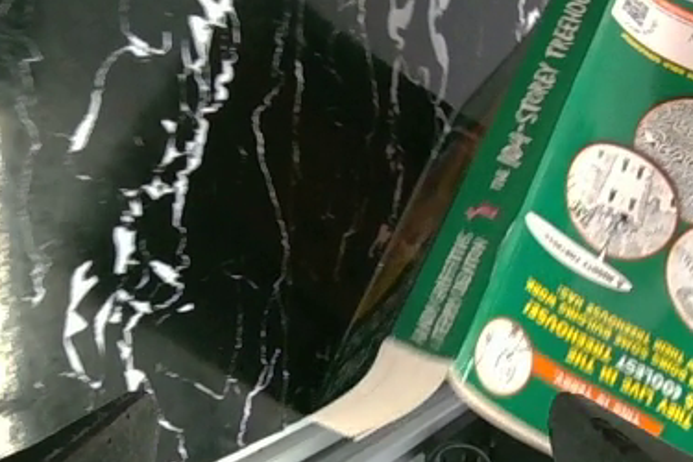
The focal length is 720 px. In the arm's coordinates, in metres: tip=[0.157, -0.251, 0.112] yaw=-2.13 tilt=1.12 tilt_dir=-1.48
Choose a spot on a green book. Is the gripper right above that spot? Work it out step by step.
Green book: at (575, 254)
Spot straight below the gripper: (37, 324)
Gap right in the image ≈ 0.108 m
Gap up in the image ≈ 0.016 m
Image right, in the arm's axes = (cos(yaw), sin(yaw)) = (cos(-2.13), sin(-2.13)) = (-0.531, -0.848)
Image up, in the arm's axes = (-sin(yaw), cos(yaw)) = (0.848, -0.531)
Move = gap right · image right + gap up · image up = 0.108 · (-0.531, -0.848) + 0.016 · (0.848, -0.531) = (-0.044, -0.100) m
Goal = tip + move = (0.157, -0.251) + (-0.044, -0.100) = (0.113, -0.351) m
Distance to move = √((-0.044)² + (-0.100)²) = 0.109 m
Lined up (within 0.02 m)? 0.109 ≥ 0.02, so no
